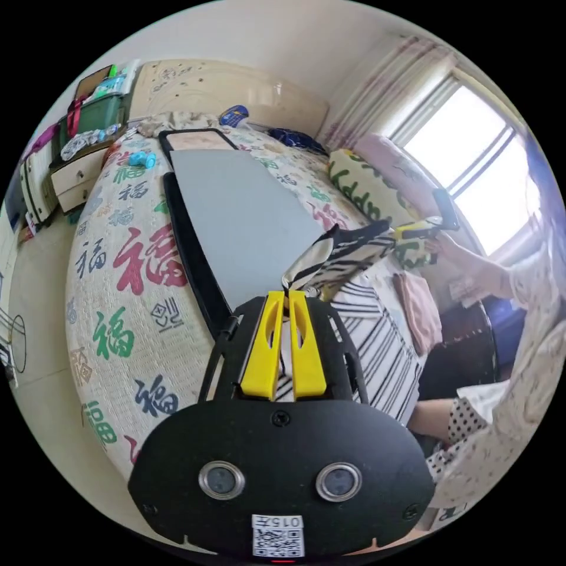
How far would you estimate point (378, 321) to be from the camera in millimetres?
580

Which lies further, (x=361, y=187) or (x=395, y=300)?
(x=361, y=187)

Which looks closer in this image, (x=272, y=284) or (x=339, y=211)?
(x=272, y=284)

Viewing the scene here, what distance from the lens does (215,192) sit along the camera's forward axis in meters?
0.558

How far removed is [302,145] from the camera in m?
1.414

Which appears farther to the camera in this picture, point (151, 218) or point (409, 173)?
point (409, 173)

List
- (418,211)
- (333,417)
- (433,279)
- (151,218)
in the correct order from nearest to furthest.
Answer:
(333,417), (151,218), (418,211), (433,279)

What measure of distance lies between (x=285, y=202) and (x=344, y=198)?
26.99 inches

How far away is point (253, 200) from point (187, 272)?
0.418 metres

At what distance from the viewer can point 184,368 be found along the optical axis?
0.943 feet

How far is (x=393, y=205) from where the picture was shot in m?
0.923

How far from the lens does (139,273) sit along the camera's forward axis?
332 mm

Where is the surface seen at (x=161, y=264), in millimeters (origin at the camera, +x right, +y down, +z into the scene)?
(-331, -64, 367)

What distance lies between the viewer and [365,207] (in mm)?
1063

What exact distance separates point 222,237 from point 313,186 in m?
0.802

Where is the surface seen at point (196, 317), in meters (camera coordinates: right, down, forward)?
(-0.205, 0.067, 0.346)

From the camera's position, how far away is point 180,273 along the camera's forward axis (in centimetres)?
37.9

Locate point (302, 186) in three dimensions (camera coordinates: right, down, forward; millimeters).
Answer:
(109, -625, 897)

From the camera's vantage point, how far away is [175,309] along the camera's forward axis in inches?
13.15

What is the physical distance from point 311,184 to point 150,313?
1.100 meters

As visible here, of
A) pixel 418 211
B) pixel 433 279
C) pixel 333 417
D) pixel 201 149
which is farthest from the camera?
pixel 433 279

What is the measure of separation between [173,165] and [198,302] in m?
0.719

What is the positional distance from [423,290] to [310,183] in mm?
1023
